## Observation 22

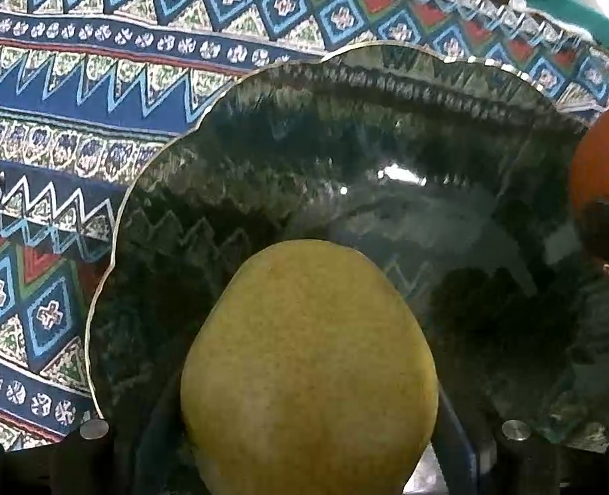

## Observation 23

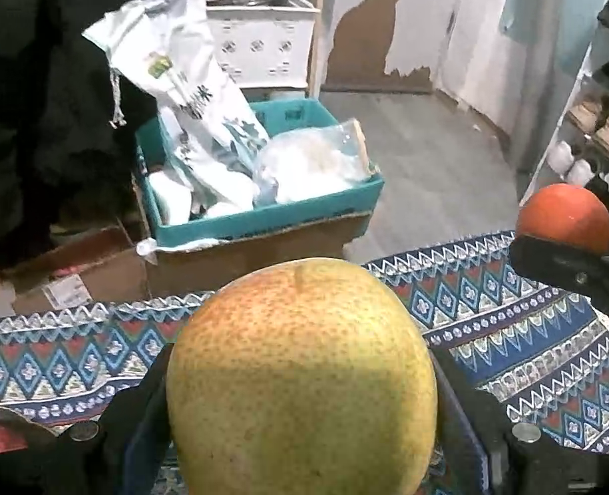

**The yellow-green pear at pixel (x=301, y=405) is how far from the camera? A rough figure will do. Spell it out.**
seventy-four millimetres

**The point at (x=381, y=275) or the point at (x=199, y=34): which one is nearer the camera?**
the point at (x=381, y=275)

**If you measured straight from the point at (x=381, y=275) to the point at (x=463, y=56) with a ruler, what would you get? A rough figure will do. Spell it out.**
one thousand six hundred forty-eight millimetres

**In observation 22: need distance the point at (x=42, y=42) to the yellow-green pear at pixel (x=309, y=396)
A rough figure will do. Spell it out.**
two hundred sixty-four millimetres

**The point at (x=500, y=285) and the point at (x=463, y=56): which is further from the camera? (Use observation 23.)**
the point at (x=463, y=56)

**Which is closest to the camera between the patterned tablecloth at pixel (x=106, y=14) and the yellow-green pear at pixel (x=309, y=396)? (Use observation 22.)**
the yellow-green pear

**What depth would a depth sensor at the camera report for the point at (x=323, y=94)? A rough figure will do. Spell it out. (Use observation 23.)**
one thousand six hundred seventy-seven millimetres

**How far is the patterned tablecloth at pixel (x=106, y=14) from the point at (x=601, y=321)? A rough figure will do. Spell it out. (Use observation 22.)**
three hundred twenty-nine millimetres

